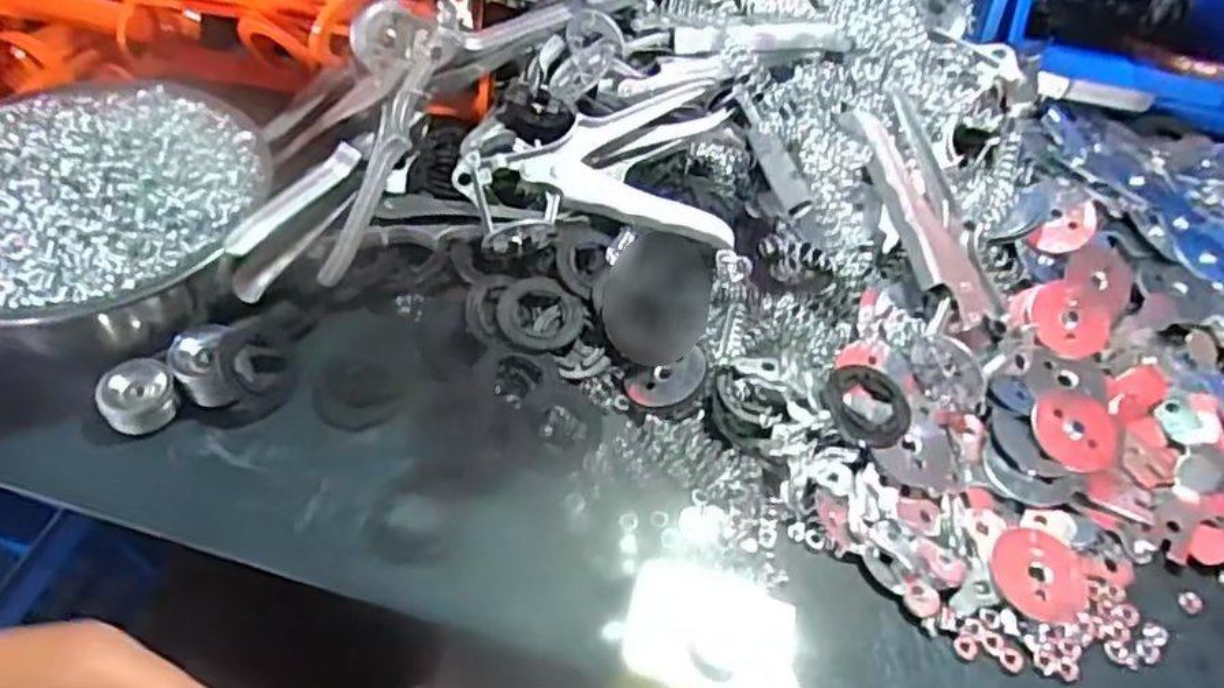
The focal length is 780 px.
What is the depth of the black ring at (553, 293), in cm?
44.3
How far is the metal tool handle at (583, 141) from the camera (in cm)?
49.2
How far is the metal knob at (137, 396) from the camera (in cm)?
40.4
